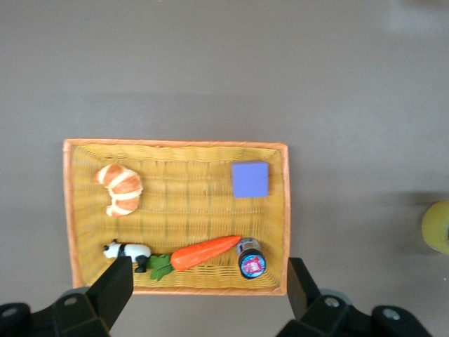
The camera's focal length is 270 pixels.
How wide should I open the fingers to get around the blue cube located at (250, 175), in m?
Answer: about 0.06 m
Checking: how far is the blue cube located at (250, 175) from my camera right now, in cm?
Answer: about 48 cm
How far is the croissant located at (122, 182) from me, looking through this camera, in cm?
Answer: about 49 cm
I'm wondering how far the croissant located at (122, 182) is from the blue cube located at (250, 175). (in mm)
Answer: about 228 mm
